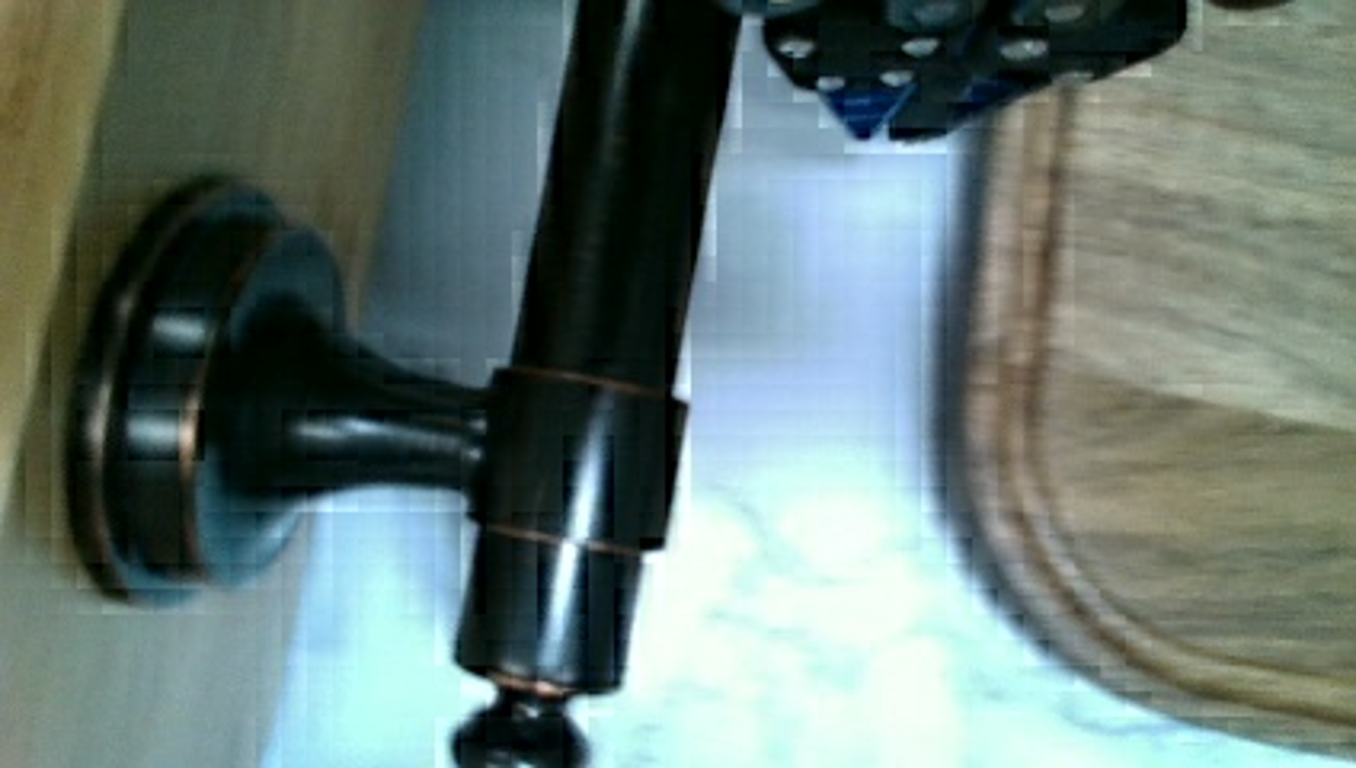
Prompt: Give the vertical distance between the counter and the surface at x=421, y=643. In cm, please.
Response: ~0 cm.

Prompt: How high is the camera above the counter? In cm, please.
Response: ~21 cm.

